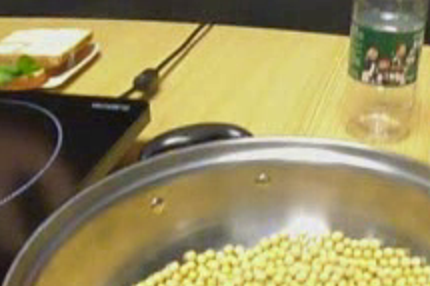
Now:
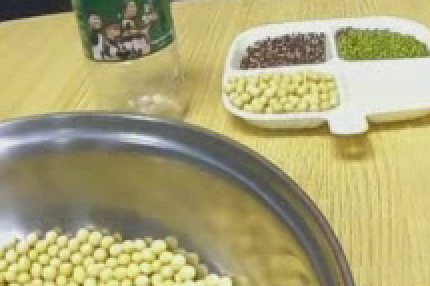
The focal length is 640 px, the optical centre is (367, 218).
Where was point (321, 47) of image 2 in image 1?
out of view
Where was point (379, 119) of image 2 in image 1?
out of view
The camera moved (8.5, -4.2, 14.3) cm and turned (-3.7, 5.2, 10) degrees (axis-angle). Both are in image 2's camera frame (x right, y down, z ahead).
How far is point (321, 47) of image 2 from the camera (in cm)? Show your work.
Match in image 1: out of view, so can't triangulate
Depth ≈ 44.6 cm
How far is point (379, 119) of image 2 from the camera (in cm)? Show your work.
Match in image 1: out of view, so can't triangulate
Depth ≈ 37.0 cm
